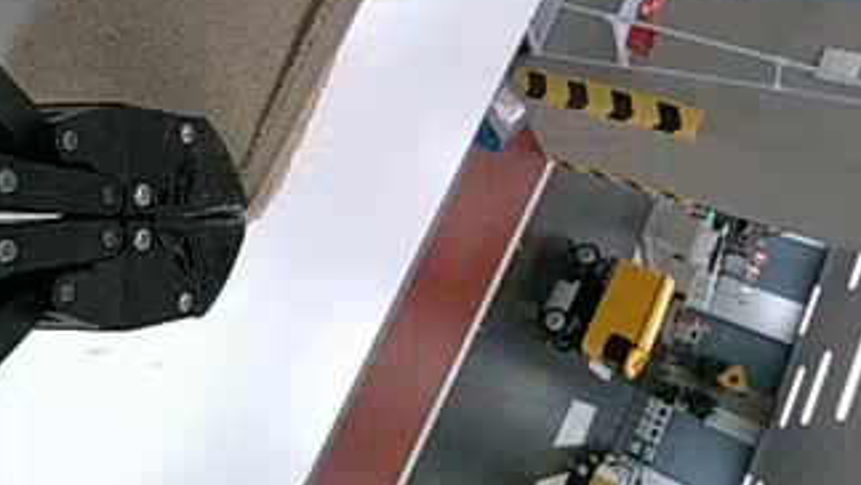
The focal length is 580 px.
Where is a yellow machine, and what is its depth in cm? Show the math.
Location: (627, 321)
Edge pixels: (609, 364), (647, 270)
Size in pixels = sqrt((647 - 609)**2 + (364 - 270)**2) = 101 px
Actual size ~ 70.0 cm
Distance from the camera = focal length * actual size / size in pixels = 580 * 70.0 / 101 = 402.0 cm
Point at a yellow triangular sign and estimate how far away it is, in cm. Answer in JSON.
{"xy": [742, 387], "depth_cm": 356.4}
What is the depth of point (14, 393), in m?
0.327
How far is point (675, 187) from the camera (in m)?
2.723
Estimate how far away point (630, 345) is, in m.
3.871
